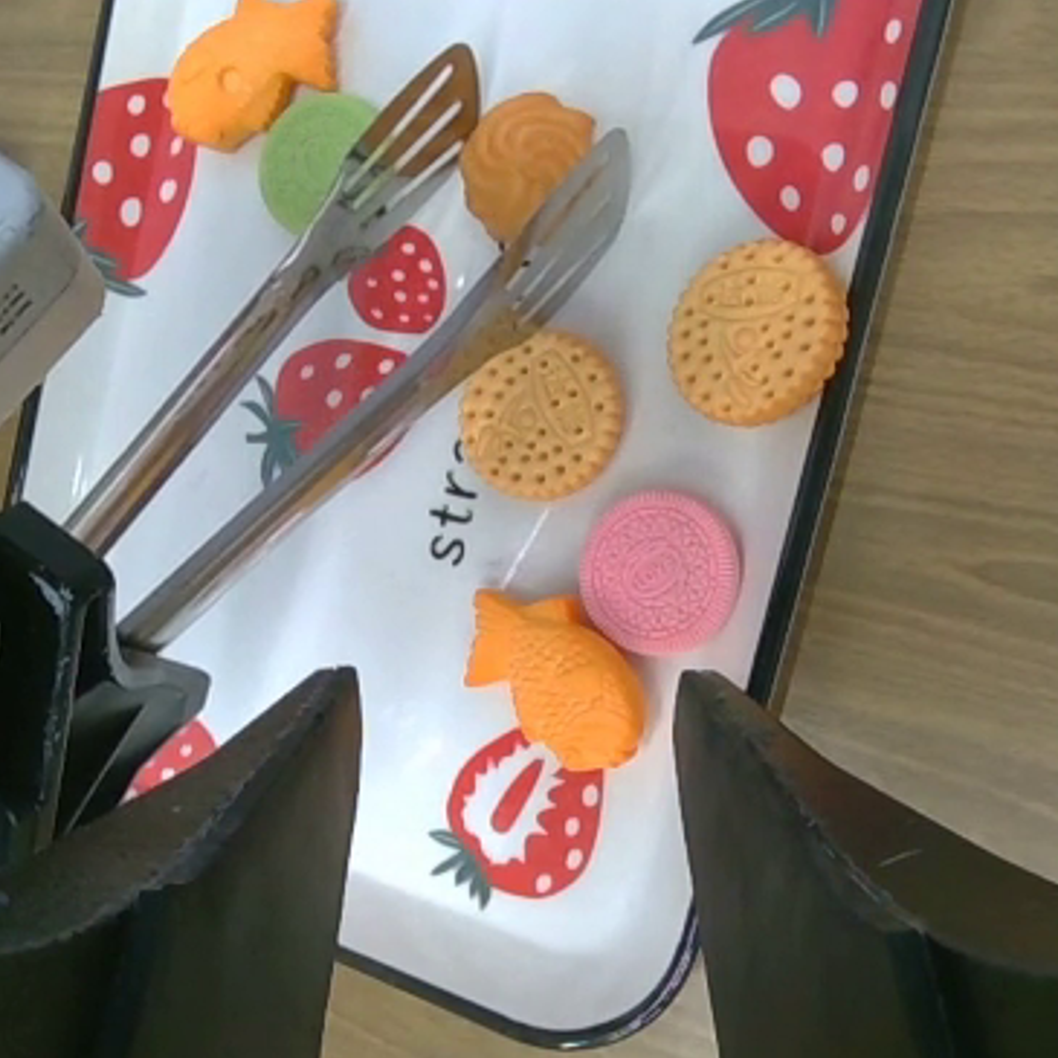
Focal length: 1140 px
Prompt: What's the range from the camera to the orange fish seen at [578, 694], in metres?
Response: From the viewpoint of this photo, the orange fish seen at [578, 694] is 0.301 m away.

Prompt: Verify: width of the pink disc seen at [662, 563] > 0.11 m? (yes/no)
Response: no

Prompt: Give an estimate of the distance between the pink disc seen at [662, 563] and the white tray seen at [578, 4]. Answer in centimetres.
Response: The 3D distance between the pink disc seen at [662, 563] and the white tray seen at [578, 4] comes to 16.1 cm.

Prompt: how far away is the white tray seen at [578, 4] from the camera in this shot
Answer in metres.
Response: The white tray seen at [578, 4] appears at a camera distance of 0.318 m.

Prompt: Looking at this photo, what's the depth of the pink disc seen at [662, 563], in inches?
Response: Measured from the camera, the pink disc seen at [662, 563] is 11.9 in away.

